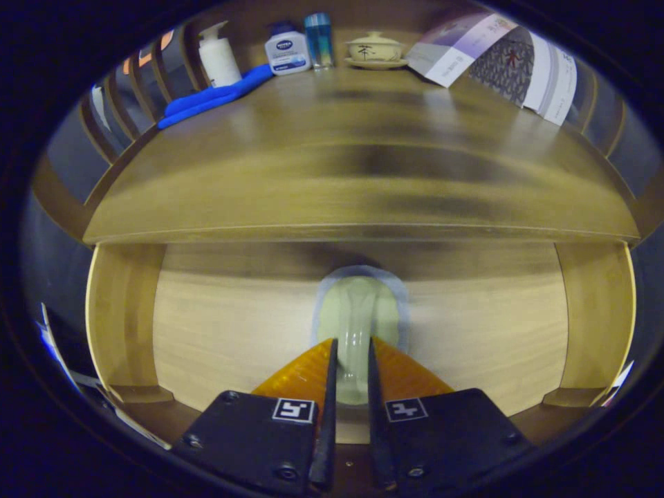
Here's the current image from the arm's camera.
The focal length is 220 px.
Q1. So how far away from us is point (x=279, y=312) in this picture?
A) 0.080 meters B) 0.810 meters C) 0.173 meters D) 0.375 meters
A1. C

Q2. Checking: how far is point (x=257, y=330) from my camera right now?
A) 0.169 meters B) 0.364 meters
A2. A

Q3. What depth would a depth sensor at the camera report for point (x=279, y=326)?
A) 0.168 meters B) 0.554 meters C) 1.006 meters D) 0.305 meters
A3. A

